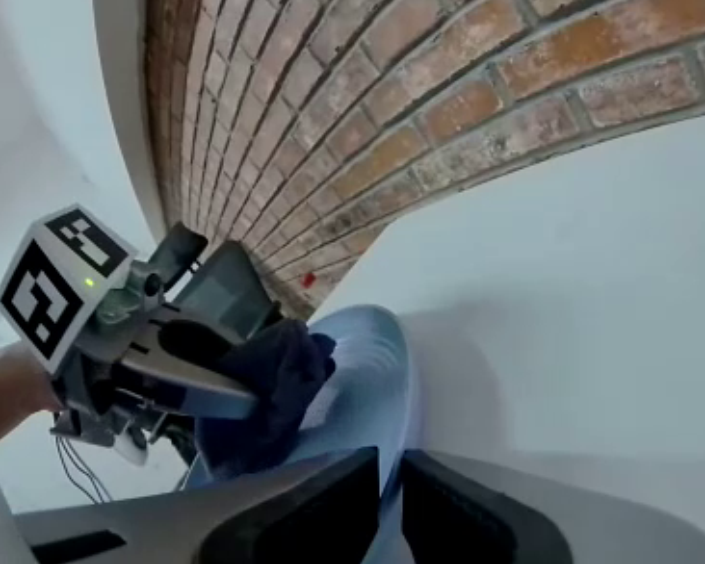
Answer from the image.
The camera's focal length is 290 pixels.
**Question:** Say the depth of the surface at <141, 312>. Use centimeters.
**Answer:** 19.0cm

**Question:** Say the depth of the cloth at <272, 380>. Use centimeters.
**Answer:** 19.0cm

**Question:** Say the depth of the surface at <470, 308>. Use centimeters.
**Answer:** 20.7cm

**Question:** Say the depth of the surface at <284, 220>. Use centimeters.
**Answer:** 81.0cm

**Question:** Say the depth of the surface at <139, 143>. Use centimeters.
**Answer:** 88.3cm

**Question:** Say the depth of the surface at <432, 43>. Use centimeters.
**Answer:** 27.2cm

